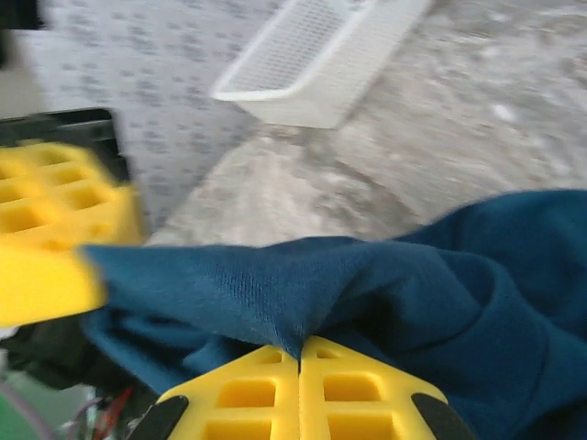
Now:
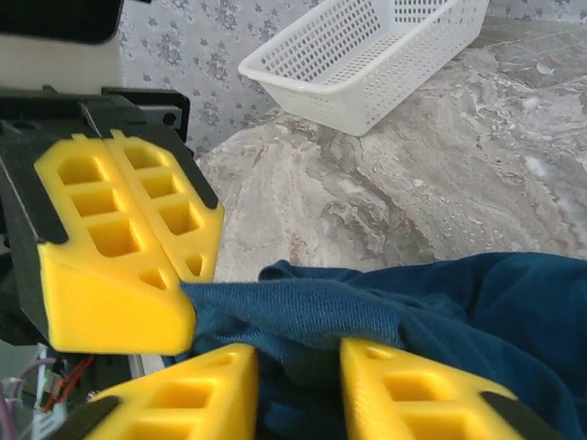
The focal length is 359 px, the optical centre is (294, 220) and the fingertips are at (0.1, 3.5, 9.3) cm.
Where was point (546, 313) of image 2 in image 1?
[519, 249]
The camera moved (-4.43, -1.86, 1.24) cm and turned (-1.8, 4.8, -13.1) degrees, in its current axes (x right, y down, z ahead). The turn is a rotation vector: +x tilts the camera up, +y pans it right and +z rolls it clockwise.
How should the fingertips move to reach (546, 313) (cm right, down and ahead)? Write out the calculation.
Match in image 1: (519, 249)
Lens distortion: small
Corrected for the turn = (519, 249) rotated by (1.8, -4.8, 13.1) degrees = (468, 281)
Shift in x = 468 − 546 = -78 px
Pixels from centre = 468 − 294 = 174 px
Depth = (focal length × move right − pixels from centre × move ahead) ÷ shift = (359 × (-4.43) − 174 × 1.24) ÷ (-78) = (-1590.37 − 215.76) ÷ (-78) = -1806.13 ÷ (-78) = 23.2 cm
Right of the camera ≈ 16.5 cm
Down from the camera ≈ 6.1 cm
From the fingertips = (right, down, depth) − fingertips = (16.5, 6.1, 23.2) − (0.1, 3.5, 9.3) = (16.4, 2.6, 13.9) cm
Would closing now pinch that exact spot? no
